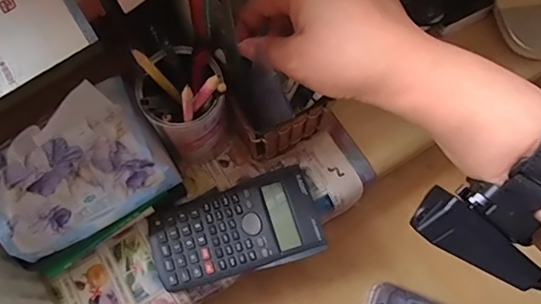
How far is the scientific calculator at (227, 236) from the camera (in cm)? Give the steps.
Endpoints: (152, 259), (315, 204)
Real size ≈ 15.7 cm
Apparent size = √((315 - 152)² + (259 - 204)²) = 172 px
Focal length ≈ 460 px
Distance = focal length × real size / apparent size = 460 × 15.7 / 172 = 42.0 cm
